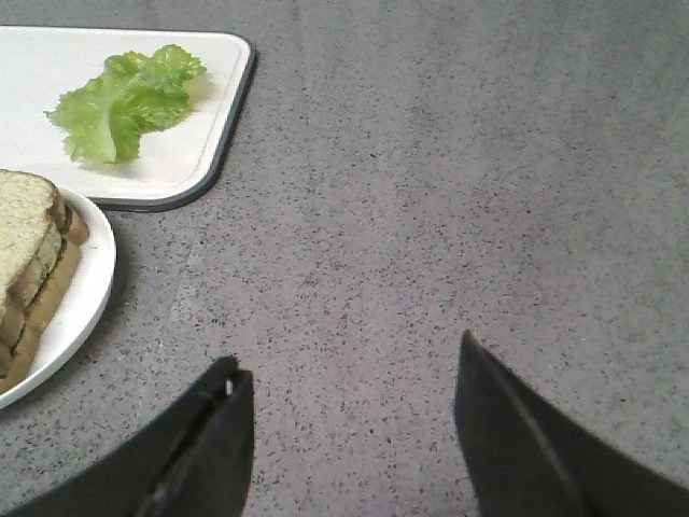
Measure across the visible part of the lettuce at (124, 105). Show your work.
Physical span ≈ 13.5 cm
Endpoints: (67, 152), (189, 54)
Span in the image = √((189 − 67)² + (152 − 54)²) = 156 px
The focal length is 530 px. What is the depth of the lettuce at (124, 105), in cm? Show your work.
Depth = focal length × physical span ÷ span in the image = 530 × 13.5 ÷ 156 = 45.9 cm
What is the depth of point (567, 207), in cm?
38.8
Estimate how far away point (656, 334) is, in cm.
31.9
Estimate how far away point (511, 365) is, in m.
0.306
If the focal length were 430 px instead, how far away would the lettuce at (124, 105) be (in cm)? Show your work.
Depth = focal length × physical span ÷ span in the image = 430 × 13.5 ÷ 156 = 37.2 cm
